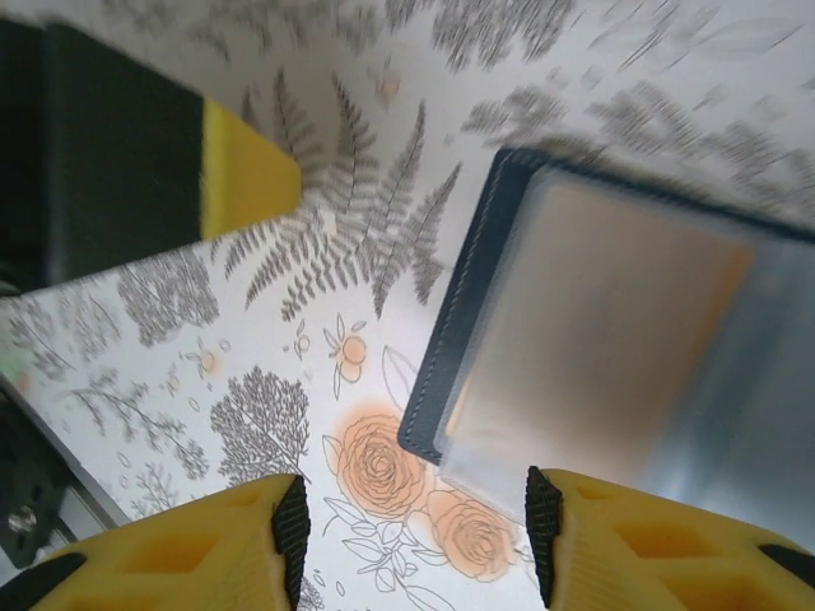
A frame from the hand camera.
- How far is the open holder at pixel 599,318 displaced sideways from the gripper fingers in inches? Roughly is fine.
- 2 inches right, more or less.
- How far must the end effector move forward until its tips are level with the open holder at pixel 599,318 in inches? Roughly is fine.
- 2 inches or so.
